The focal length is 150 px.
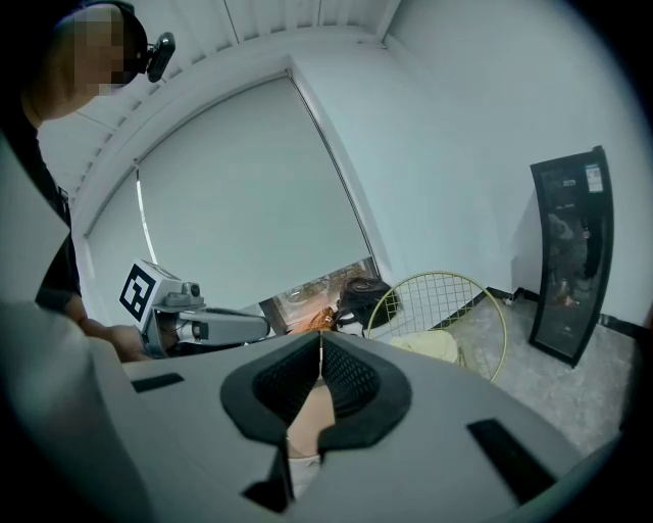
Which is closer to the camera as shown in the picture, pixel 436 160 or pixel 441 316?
pixel 436 160

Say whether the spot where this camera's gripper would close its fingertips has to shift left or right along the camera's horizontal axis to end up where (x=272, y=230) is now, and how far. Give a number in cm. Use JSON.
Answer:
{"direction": "left", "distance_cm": 34.5}

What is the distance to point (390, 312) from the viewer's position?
35.08 inches

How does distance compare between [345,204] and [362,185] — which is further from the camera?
[345,204]

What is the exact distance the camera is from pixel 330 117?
0.79 meters

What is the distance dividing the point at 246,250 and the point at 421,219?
1.21m

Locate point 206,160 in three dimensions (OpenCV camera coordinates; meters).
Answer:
(-0.929, -0.761, 0.938)

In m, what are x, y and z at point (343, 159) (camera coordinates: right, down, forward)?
(0.130, -0.639, 0.921)

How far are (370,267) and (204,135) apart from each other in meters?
1.81

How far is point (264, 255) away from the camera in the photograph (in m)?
1.05

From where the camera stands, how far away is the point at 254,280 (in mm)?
1061

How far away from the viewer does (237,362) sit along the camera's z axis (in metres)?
0.06

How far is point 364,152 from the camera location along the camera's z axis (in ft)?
2.72

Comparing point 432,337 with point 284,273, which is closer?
point 432,337

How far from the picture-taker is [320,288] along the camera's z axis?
1.36 metres

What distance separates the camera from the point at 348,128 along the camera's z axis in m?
0.81

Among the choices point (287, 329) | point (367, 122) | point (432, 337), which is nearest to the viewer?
point (432, 337)

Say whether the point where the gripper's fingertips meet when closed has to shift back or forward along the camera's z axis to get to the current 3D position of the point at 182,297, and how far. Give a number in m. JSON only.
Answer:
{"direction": "forward", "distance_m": 0.049}

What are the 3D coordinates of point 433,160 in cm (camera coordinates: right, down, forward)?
(77.9, -68.3, 86.3)

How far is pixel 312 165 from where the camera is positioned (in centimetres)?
101.3

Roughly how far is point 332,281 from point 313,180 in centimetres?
82.3

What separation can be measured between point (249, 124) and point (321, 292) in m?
1.55

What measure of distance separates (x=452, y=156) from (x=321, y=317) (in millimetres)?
1594

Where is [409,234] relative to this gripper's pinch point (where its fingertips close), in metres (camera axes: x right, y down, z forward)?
(0.549, -0.193, 0.791)

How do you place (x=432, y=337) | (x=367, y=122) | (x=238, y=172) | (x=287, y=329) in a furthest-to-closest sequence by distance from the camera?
(x=287, y=329) → (x=238, y=172) → (x=367, y=122) → (x=432, y=337)

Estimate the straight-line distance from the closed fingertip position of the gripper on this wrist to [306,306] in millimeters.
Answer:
1330

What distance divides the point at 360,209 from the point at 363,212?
4.3cm
